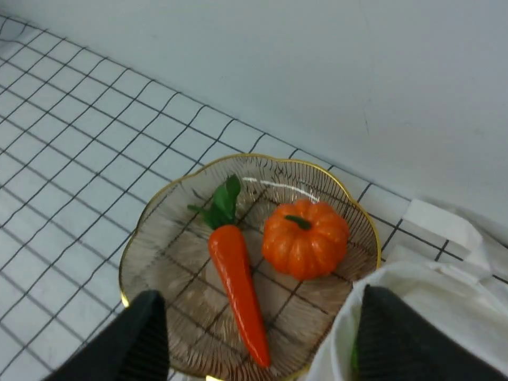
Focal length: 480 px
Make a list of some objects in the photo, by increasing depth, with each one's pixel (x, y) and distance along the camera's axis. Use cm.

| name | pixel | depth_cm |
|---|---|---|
| orange toy pumpkin | [304, 239] | 44.8 |
| orange toy carrot | [227, 250] | 47.3 |
| green object | [221, 211] | 50.5 |
| clear glass bowl | [166, 253] | 51.8 |

